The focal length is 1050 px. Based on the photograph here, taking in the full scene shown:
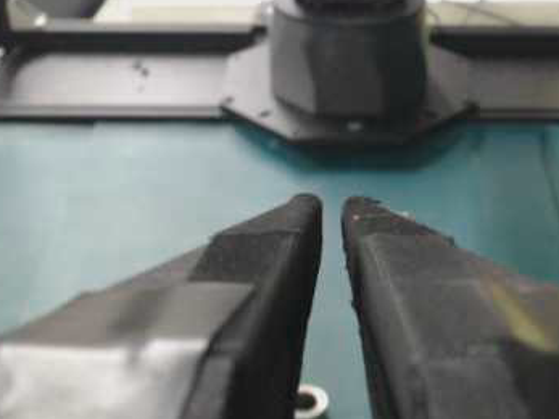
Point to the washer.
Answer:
[313, 406]

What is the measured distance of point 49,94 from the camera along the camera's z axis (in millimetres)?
673

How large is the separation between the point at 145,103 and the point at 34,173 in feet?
0.331

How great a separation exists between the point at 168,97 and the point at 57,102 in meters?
0.068

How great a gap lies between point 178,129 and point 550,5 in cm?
52.7

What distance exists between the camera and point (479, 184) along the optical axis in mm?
549

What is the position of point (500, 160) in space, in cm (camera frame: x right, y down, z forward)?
(12.2, -2.7, 57.0)

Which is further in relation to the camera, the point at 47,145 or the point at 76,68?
the point at 76,68

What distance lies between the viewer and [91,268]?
498 mm

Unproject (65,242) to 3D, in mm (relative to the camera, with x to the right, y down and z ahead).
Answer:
(-104, 16, 517)

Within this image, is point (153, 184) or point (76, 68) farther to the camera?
point (76, 68)

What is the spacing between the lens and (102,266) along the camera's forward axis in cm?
49.9

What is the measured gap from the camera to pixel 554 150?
57.8 centimetres

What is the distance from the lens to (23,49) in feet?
2.448

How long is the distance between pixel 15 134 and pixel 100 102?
0.213ft

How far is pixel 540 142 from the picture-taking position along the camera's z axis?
58.6 cm

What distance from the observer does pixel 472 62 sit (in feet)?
2.216
